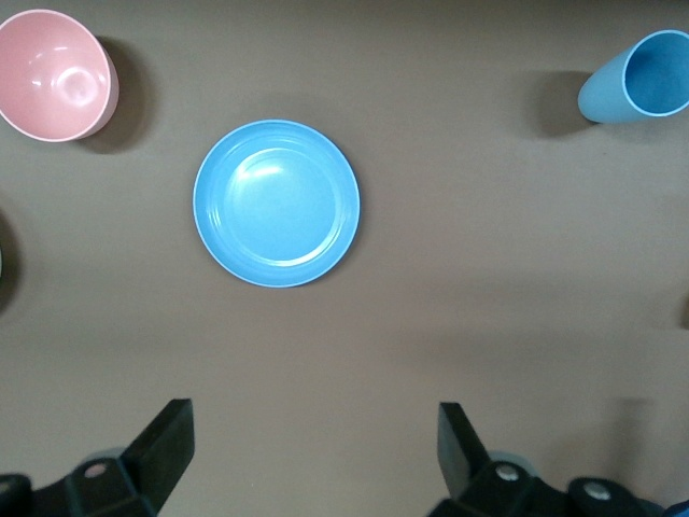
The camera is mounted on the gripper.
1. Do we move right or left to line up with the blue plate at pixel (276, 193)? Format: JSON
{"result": "left"}
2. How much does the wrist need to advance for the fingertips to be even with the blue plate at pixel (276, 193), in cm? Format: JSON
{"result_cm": 36.4}
